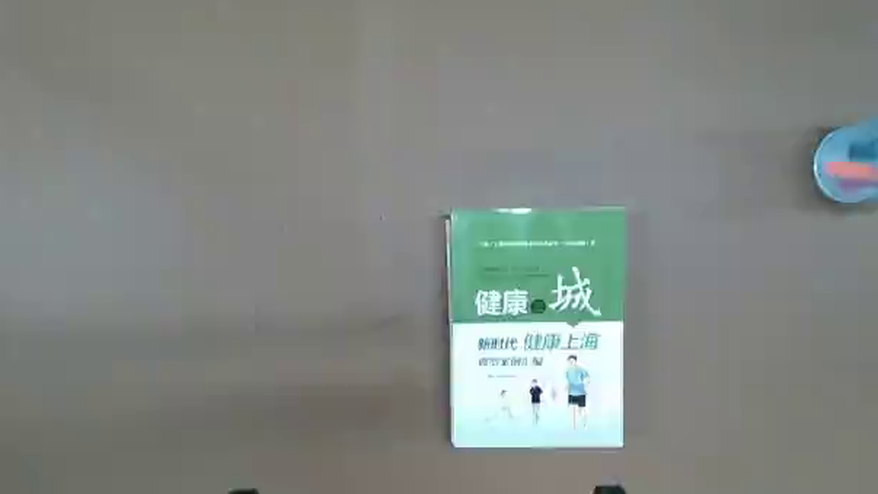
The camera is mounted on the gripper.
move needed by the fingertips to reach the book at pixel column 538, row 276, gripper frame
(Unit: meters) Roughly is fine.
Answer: It's 0.08 m to the right, 0.02 m up and 0.41 m forward.
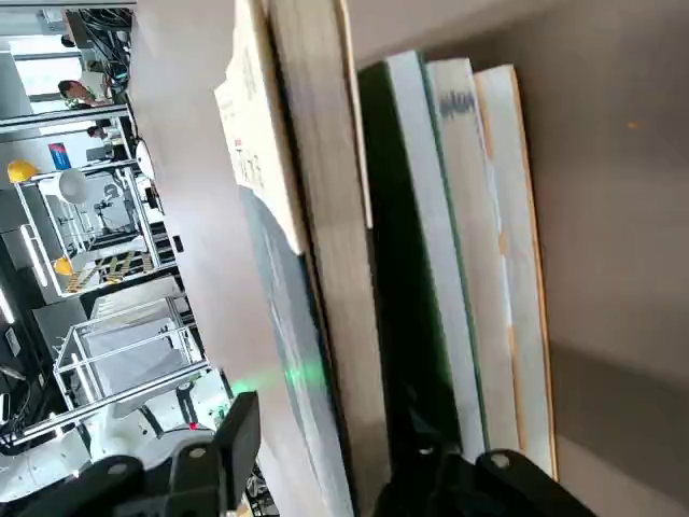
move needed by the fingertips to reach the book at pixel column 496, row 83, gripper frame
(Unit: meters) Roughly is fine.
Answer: It's 0.05 m to the right, 0.11 m up and 0.03 m back.
